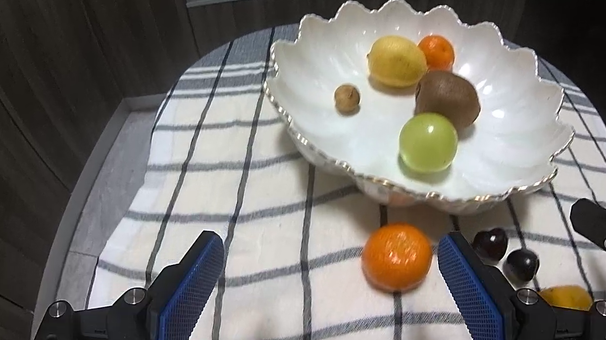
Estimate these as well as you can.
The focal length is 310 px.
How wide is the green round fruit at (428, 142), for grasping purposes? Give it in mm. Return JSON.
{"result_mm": 47}
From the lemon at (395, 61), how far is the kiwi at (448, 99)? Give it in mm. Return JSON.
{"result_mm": 71}
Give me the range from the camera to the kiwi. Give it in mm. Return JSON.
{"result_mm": 252}
